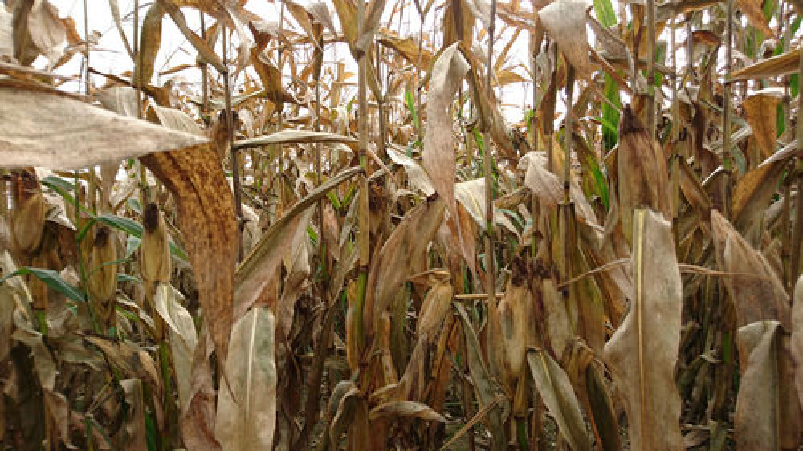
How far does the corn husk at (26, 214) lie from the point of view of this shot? 180 centimetres.
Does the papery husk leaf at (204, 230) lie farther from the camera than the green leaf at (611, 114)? Nope.
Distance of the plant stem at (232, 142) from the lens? 176 centimetres.
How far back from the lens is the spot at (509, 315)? 167 centimetres.
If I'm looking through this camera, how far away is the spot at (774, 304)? 155 centimetres.
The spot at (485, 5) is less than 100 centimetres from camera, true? Nope.
